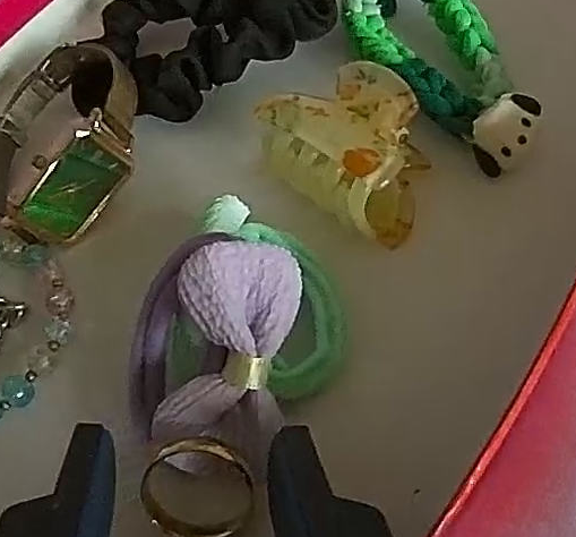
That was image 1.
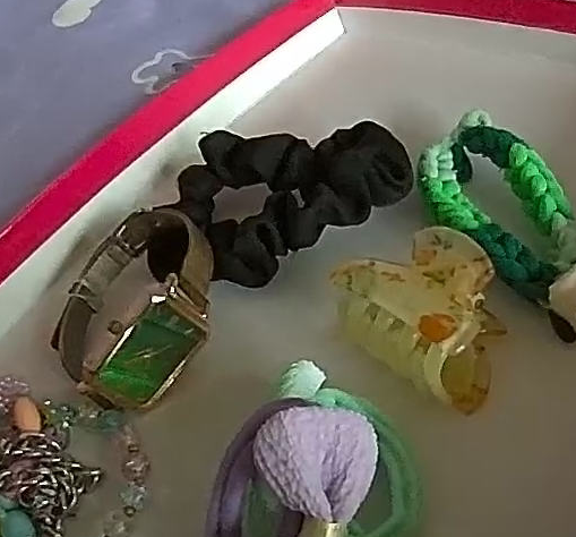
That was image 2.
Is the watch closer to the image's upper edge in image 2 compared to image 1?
no
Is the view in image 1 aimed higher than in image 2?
no
